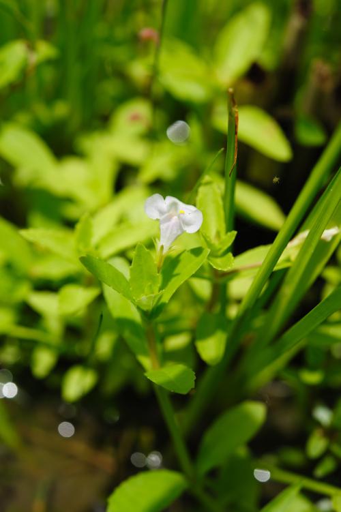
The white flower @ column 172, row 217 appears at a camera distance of 12 cm.
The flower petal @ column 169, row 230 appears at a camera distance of 12 cm.
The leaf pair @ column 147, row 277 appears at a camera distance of 12 cm.
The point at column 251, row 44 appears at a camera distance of 18 cm.
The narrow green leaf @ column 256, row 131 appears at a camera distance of 17 cm.
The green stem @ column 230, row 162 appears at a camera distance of 12 cm.
